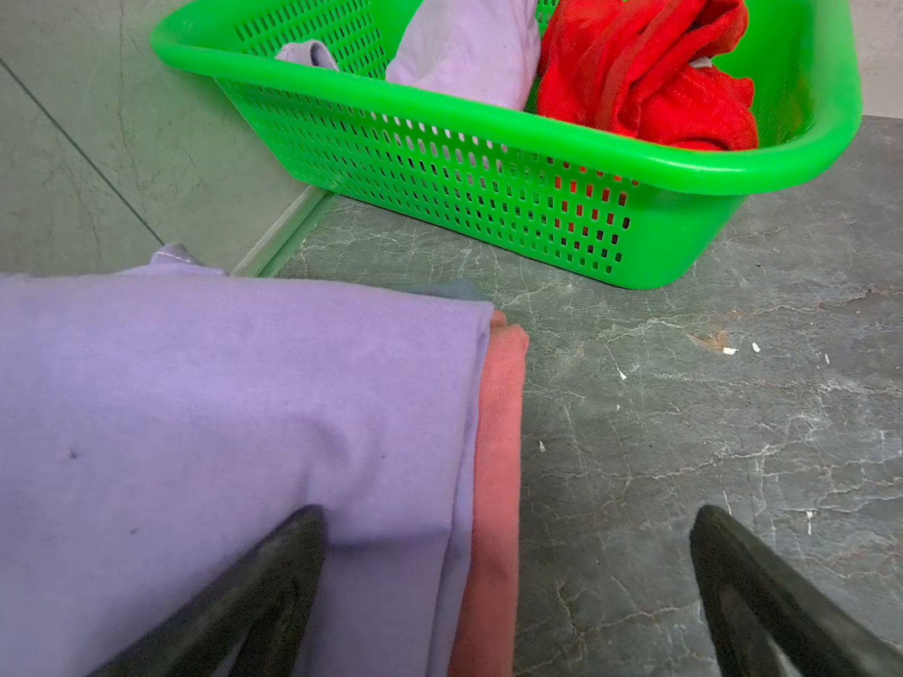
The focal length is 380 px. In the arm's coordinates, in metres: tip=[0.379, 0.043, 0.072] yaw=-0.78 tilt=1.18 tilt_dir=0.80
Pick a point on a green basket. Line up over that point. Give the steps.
Green basket: at (606, 205)
Where the gripper would land: (505, 551)
Offset right in the image ≈ 0.047 m
Offset up in the image ≈ 0.122 m
Image right, in the arm's axes = (cos(yaw), sin(yaw)) = (cos(-0.78), sin(-0.78)) = (0.711, -0.703)
Image up, in the arm's axes = (-sin(yaw), cos(yaw)) = (0.703, 0.711)
Move = offset right * image right + offset up * image up = 0.047 * (0.711, -0.703) + 0.122 * (0.703, 0.711) = (0.119, 0.054) m
New position = tip + move = (0.379, 0.043) + (0.119, 0.054) = (0.498, 0.097) m
Length of the move = sqrt(0.119^2 + 0.054^2) = 0.131 m
Lined up already (within 0.02 m)? 0.131 >= 0.02, so no
